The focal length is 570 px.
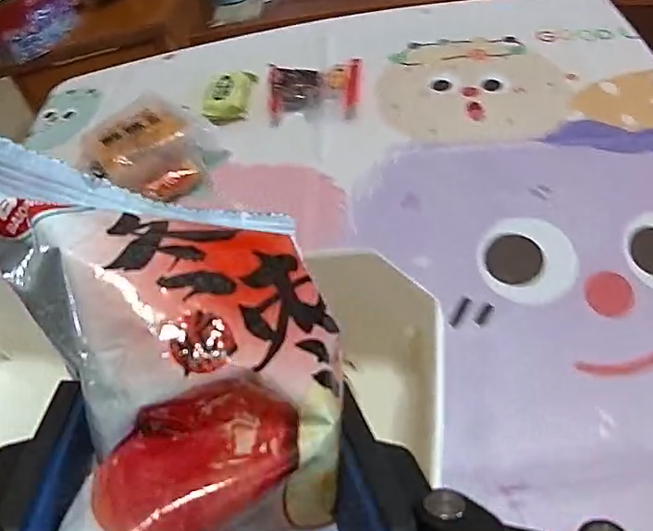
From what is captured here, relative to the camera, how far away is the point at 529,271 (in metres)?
0.340

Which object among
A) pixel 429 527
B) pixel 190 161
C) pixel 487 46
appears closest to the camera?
pixel 429 527

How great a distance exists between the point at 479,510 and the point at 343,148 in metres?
0.385

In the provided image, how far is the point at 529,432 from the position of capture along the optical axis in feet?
0.917

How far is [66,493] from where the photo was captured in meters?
0.085

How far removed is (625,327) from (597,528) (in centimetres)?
26.5

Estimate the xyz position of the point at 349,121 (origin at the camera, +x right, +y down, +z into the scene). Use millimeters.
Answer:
(21, -119, 463)

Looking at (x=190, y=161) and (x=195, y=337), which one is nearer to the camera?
(x=195, y=337)

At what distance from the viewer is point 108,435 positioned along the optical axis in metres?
0.093

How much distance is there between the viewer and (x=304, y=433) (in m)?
0.099

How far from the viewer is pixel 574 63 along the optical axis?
1.511 ft

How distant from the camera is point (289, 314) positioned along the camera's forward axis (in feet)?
0.352

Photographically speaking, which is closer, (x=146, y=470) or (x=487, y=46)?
(x=146, y=470)

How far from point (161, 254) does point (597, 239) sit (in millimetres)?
321

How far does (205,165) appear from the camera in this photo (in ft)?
1.513

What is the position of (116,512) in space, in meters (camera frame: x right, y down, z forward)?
(-0.033, 0.042, 0.084)

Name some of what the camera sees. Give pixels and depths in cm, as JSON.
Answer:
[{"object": "desk", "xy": [617, 416], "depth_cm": 27.3}, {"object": "red date snack bag", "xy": [191, 379], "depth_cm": 9.5}]

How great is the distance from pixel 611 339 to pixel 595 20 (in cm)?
36.6
